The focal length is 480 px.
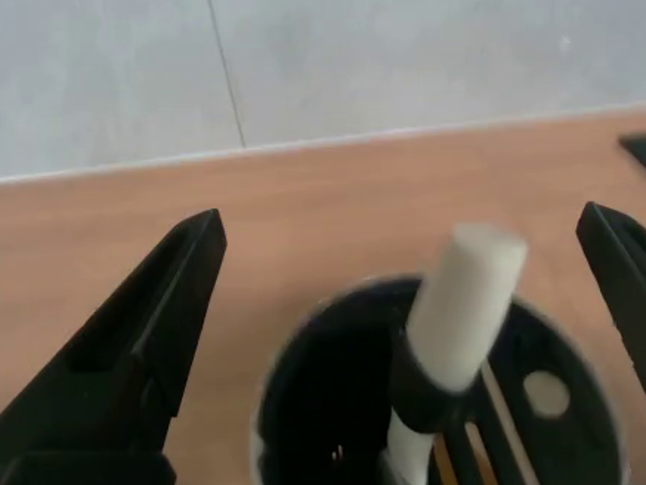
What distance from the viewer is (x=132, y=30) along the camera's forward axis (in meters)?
0.561

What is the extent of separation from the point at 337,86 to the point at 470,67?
0.585ft

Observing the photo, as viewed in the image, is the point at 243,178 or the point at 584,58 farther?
the point at 243,178

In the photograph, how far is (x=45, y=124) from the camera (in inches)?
24.80

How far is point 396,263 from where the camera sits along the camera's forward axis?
0.499 m

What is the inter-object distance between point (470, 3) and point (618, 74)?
0.630 feet

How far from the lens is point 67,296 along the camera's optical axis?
49.3 centimetres

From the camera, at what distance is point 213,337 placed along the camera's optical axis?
1.476ft

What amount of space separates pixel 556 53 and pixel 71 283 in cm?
57.7

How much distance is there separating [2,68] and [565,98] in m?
0.652

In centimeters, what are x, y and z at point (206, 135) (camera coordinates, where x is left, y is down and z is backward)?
(15.6, -14.5, -66.7)

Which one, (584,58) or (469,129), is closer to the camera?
(584,58)

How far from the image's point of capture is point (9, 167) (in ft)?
2.170

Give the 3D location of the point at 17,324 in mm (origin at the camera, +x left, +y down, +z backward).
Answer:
(284, 77, -471)

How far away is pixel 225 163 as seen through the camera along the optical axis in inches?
25.63

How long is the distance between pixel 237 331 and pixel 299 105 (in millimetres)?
334

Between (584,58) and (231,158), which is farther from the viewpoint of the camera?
(231,158)

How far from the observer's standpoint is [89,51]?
57.2 centimetres

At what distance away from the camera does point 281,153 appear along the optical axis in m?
0.665

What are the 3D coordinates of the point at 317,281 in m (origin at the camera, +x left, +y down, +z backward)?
(0.004, 0.040, -0.492)

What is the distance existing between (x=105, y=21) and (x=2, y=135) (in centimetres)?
21.2
